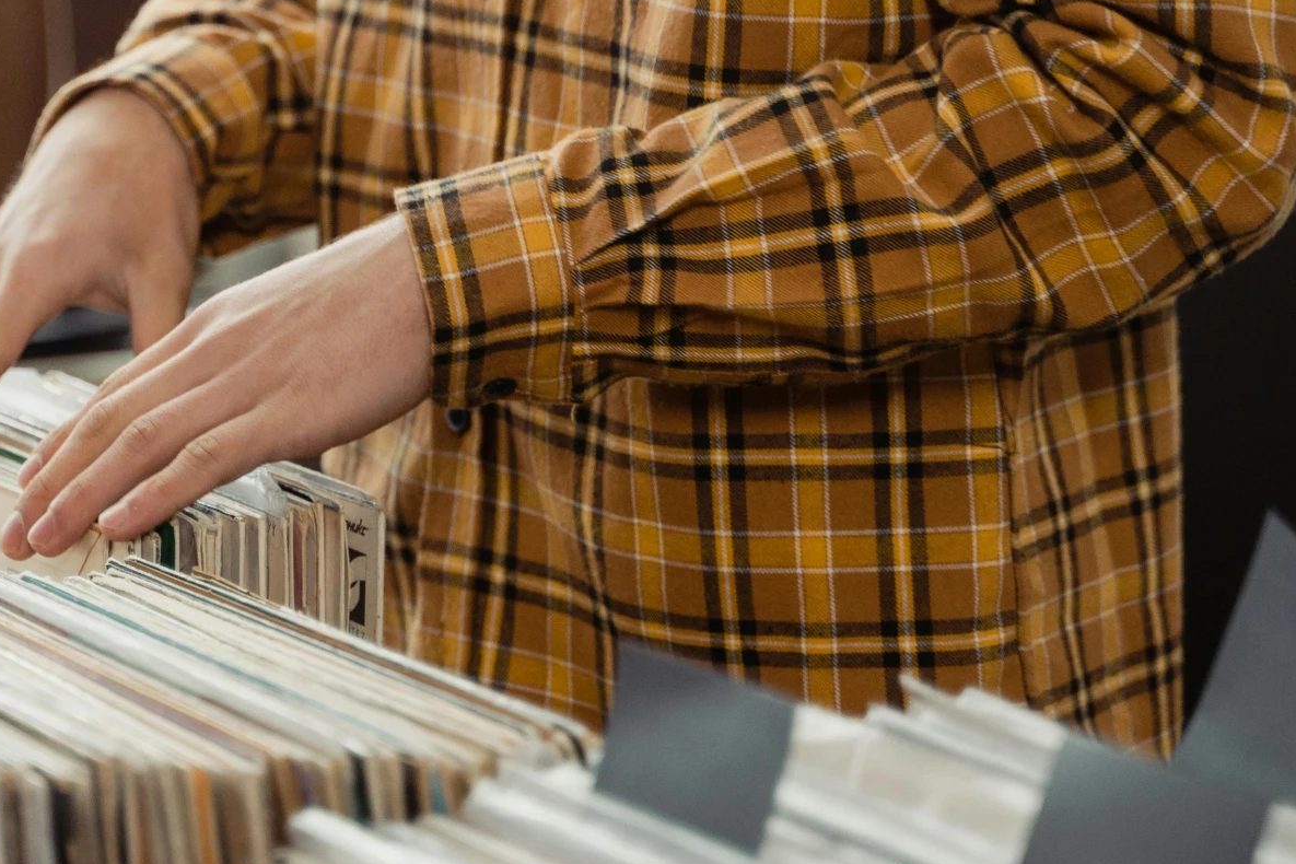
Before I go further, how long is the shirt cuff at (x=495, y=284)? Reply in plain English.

0.11 m, roughly.

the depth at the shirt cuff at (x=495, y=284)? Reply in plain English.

Roughly 1.74 m.

